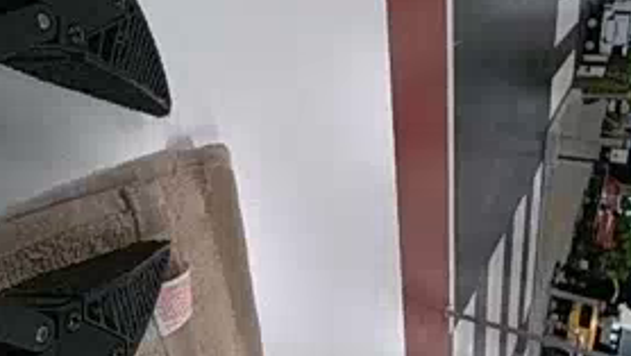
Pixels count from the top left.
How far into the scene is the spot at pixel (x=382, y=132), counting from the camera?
0.38 meters.
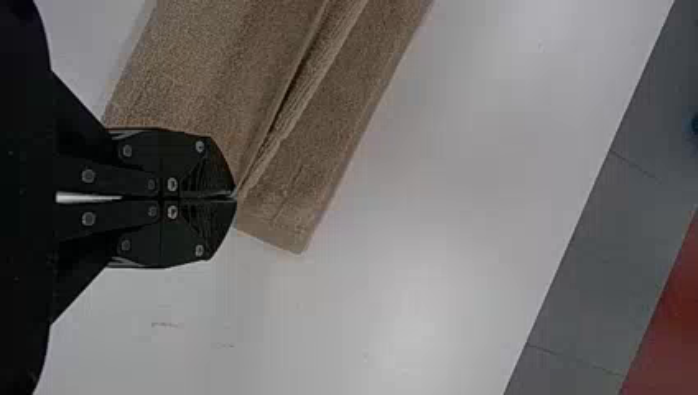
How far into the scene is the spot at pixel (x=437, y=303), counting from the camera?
0.32 meters.
